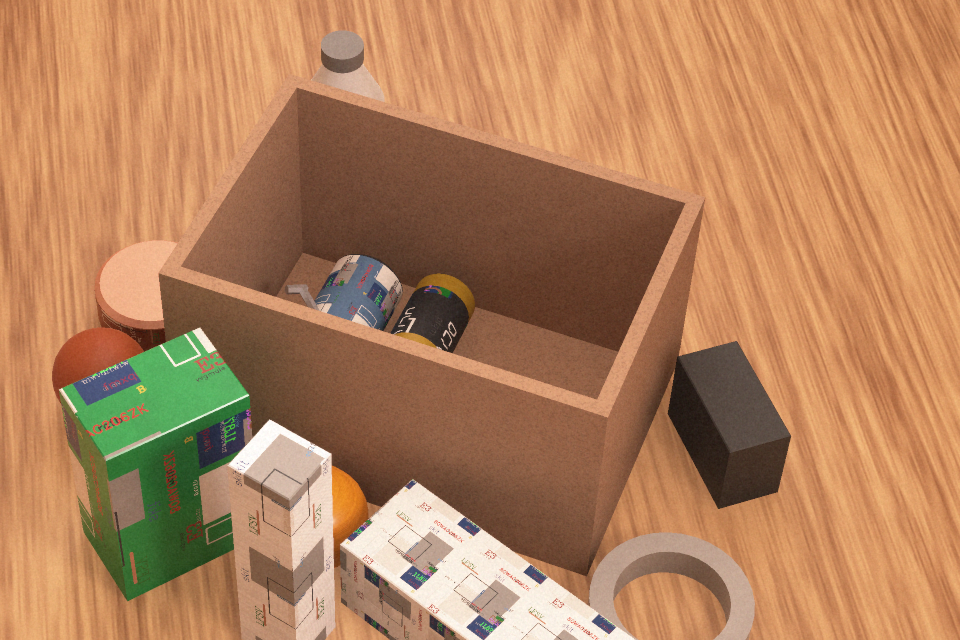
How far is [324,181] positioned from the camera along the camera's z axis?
1541 millimetres

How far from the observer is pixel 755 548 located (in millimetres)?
1452

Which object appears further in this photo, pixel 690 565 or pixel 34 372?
pixel 34 372

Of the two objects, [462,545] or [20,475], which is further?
[20,475]

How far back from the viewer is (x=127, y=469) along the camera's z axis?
4.294 feet

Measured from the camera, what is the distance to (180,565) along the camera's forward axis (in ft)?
4.63

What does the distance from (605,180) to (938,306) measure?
31.5 centimetres

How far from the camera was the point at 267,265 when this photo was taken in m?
1.54

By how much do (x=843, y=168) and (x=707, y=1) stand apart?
214 mm

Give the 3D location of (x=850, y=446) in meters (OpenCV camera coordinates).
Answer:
(0.259, 0.088, 1.512)

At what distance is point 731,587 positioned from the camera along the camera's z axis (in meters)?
1.40

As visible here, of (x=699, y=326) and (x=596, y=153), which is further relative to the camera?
(x=596, y=153)

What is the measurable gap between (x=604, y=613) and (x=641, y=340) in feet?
0.59

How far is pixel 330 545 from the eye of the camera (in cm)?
132.5

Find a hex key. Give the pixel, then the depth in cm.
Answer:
(303, 294), 150.8 cm

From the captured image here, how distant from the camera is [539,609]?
1334 mm

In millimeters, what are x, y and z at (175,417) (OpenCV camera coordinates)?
(-185, 59, 1314)

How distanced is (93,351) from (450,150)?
0.28 metres
